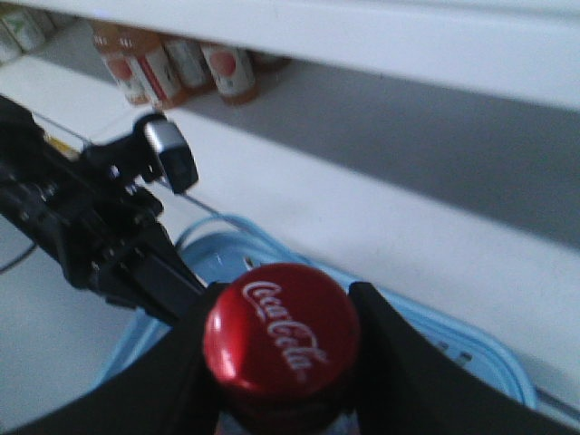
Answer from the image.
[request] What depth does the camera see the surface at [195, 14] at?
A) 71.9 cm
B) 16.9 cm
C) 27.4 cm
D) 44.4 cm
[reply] C)
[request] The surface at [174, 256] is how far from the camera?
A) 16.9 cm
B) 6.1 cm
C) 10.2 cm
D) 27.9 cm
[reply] D)
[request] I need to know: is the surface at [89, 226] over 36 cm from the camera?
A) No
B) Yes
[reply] A)
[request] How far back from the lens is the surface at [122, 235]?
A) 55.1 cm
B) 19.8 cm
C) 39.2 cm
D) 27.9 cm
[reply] D)
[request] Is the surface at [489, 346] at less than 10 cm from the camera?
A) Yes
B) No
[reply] B)
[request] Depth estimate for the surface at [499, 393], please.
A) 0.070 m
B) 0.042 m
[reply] A)
